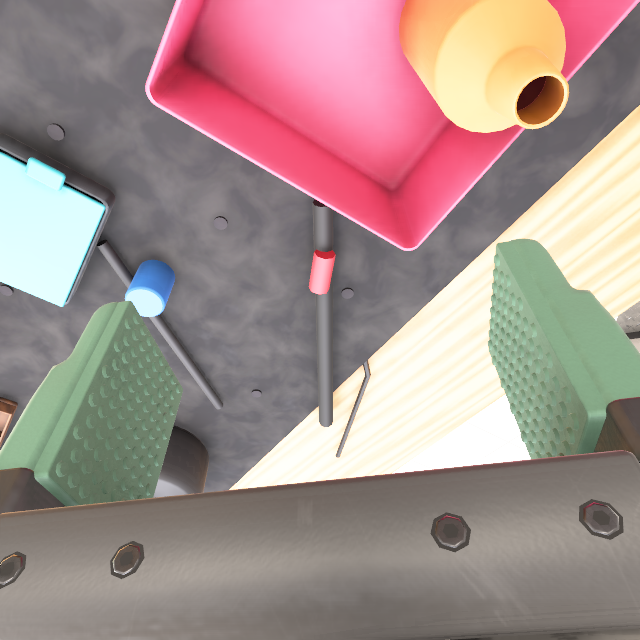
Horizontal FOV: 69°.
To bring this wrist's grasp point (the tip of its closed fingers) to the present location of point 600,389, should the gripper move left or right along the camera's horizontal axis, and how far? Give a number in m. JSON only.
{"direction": "right", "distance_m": 0.047}

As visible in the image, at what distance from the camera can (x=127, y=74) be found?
1.253ft

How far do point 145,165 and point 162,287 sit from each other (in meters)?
0.12

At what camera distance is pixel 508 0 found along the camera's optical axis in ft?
0.75

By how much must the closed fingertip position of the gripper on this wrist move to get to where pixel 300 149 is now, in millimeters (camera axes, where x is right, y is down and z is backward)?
(-16, -141, -251)

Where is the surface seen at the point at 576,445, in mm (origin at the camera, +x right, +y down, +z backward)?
(45, 22, -81)

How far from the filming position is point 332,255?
470mm

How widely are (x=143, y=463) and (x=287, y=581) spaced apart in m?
0.07

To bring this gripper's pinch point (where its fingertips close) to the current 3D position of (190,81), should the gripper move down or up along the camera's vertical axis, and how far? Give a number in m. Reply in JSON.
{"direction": "up", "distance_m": 0.179}

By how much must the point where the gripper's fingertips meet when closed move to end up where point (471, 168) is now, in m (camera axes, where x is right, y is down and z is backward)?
(0.111, -0.112, -0.209)

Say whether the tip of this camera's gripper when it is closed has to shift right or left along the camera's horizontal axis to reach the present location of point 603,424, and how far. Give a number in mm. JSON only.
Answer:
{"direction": "right", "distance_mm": 47}

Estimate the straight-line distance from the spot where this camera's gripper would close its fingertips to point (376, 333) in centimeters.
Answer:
44.9

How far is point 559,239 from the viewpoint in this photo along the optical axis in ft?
1.64

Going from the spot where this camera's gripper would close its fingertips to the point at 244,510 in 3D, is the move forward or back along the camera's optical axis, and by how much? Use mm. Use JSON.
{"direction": "back", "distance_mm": 66}

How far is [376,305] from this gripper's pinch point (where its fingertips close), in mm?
420

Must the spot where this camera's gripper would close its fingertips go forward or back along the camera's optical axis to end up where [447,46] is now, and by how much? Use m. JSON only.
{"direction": "forward", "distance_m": 0.111}

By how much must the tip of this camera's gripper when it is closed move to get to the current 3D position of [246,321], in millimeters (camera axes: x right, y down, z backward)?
(-88, 0, -428)

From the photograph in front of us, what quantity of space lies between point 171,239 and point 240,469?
0.44 m

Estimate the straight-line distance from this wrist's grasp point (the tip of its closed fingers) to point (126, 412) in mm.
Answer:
54

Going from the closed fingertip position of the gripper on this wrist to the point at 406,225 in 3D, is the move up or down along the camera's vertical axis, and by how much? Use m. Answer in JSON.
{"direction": "up", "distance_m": 0.081}
